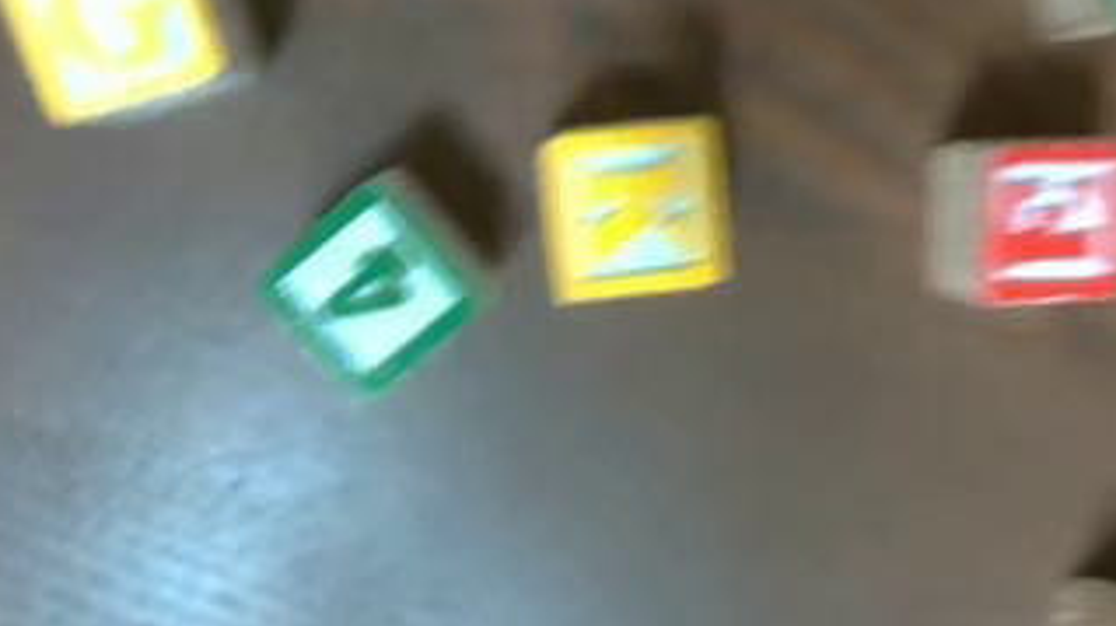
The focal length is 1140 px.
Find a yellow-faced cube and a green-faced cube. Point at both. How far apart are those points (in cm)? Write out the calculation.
Yellow-faced cube: pixel (627, 176), depth: about 20.5 cm
Green-faced cube: pixel (379, 285), depth: about 20.5 cm
Gap across the image: about 4.9 cm
Depth gap = 20.5 - 20.5 = 0.0 cm
Straight-line distance = sqrt(gap across the image^2 + depth gap^2) = sqrt(4.9^2 + 0.0^2) = 4.9 cm
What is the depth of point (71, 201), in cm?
22.2
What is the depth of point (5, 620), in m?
0.239
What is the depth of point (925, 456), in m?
0.258
